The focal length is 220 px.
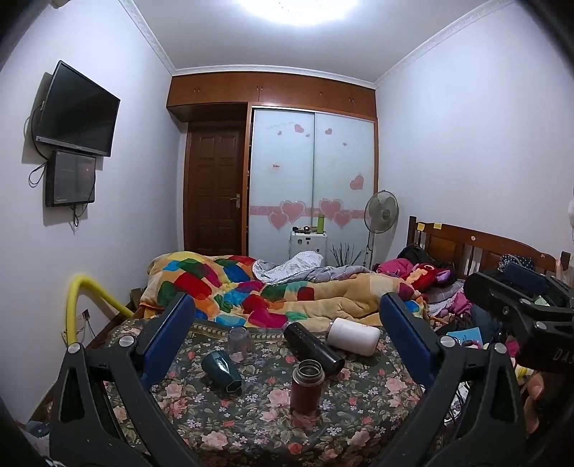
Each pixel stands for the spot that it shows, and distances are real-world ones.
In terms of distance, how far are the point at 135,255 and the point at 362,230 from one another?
97.33 inches

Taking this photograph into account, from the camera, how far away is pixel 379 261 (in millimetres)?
2430

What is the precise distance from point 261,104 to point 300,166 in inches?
33.29

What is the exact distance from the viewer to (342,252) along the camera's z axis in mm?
2529

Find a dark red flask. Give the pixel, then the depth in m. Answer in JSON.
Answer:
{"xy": [307, 386], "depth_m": 0.315}

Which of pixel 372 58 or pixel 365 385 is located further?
pixel 372 58

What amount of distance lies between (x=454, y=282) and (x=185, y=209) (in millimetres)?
3119

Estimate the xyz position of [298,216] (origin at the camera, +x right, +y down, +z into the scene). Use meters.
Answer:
(0.119, -0.170, 2.448)

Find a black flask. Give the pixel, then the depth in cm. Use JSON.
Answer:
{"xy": [313, 348], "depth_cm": 48.0}

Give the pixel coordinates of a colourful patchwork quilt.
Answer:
[250,291]

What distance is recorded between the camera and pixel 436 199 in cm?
148.2

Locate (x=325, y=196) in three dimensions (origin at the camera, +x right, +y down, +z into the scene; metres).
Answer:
(0.419, -0.394, 2.446)

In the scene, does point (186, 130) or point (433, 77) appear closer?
point (433, 77)

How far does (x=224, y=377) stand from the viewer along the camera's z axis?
1.240ft

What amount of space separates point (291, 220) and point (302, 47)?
6.259 ft

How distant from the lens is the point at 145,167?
1.814 m

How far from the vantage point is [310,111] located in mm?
2264

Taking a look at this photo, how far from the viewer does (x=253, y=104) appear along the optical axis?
2159 mm

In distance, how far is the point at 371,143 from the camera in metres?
2.410

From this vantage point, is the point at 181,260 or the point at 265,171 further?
the point at 265,171

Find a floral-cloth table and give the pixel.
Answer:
(344, 420)

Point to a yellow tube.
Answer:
(71, 305)

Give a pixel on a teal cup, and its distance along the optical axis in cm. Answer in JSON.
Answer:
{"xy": [222, 370], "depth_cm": 39.1}
